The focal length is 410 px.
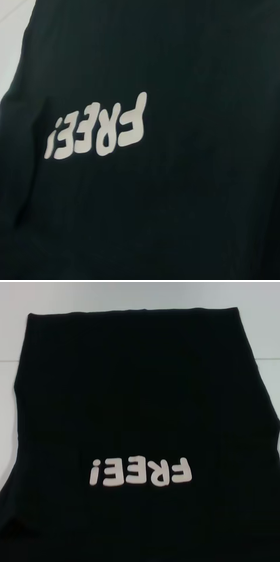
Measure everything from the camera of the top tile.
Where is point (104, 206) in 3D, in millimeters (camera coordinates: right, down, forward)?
(-29, 55, 340)

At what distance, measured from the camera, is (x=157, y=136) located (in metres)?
0.315

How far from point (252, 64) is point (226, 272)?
5.12 inches

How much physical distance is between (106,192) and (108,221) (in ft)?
0.086

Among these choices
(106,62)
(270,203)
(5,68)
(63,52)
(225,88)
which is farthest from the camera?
(5,68)

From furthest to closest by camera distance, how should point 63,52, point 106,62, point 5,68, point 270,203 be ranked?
1. point 5,68
2. point 63,52
3. point 106,62
4. point 270,203

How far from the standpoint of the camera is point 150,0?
1.283ft

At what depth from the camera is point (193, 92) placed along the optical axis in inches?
11.85

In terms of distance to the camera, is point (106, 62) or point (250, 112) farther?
point (106, 62)

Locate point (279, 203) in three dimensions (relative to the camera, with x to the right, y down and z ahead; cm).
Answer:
(7.6, 3.5, 22.5)

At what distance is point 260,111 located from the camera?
24.8 cm

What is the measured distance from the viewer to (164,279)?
0.265m

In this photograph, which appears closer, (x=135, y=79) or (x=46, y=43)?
(x=135, y=79)

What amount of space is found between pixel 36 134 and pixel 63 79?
7.2 centimetres

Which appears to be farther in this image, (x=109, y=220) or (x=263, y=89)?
(x=109, y=220)

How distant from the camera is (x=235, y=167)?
25.0 centimetres

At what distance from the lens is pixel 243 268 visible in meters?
0.225

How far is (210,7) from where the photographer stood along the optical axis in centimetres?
31.6

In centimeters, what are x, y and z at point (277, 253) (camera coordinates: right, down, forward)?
(7.3, 6.0, 22.0)

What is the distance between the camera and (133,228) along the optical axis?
0.998 ft

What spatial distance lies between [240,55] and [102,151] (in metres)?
0.154

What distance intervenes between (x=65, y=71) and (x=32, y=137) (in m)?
0.088

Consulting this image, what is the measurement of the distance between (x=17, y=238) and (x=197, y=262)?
23.8 cm
